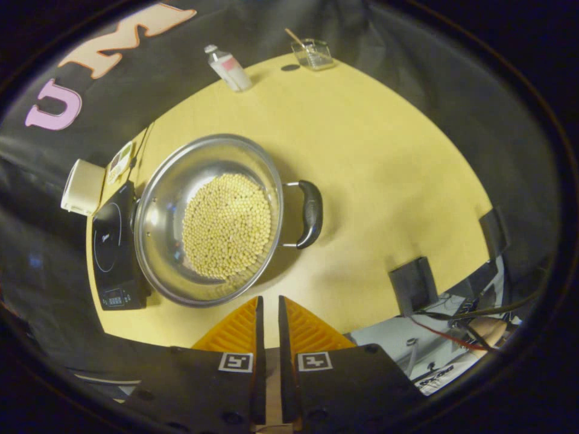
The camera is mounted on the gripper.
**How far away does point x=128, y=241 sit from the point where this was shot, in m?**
0.30 metres.

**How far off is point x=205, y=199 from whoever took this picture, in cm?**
Roughly 32 centimetres.

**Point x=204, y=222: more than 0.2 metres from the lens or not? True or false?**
True.

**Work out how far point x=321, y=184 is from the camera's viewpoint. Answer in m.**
Somewhere near 0.28 metres.

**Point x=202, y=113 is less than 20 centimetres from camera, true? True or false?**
False.

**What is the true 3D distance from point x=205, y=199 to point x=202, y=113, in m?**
0.32 metres or so.

